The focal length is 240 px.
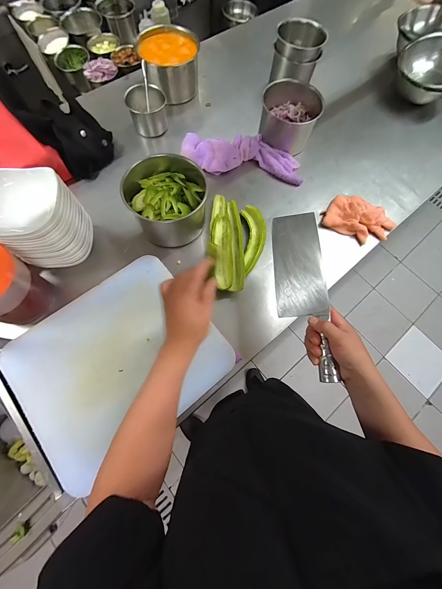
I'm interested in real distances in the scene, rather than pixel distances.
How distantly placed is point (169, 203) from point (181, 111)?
1.616ft

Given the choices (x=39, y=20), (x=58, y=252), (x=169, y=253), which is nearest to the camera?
(x=58, y=252)

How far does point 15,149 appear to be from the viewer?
0.605 metres

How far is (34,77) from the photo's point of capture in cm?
122.3

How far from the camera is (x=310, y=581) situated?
0.159 meters

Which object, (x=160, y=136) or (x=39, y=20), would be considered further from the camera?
(x=39, y=20)

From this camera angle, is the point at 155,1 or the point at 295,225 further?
the point at 155,1

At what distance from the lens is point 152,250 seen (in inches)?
26.00

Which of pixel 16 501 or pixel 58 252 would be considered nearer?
pixel 58 252

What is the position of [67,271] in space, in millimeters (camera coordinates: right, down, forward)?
(-389, -59, 603)

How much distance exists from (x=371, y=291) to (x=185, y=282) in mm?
1487

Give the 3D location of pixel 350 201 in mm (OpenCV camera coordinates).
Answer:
(362, -259, 668)

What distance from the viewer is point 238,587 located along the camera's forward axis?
0.169m

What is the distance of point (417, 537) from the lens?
17.0cm

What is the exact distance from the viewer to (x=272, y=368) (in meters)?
1.309

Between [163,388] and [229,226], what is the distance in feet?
1.452

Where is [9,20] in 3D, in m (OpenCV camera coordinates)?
(-0.933, -1.210, 1.053)

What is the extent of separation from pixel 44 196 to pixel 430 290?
1.980 m

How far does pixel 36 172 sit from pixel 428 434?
6.421ft

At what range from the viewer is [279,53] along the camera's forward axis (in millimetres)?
758

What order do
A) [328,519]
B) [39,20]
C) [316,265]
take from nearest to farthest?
[328,519] < [316,265] < [39,20]

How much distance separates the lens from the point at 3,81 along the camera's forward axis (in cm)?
60.2

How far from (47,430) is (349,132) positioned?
1130 mm
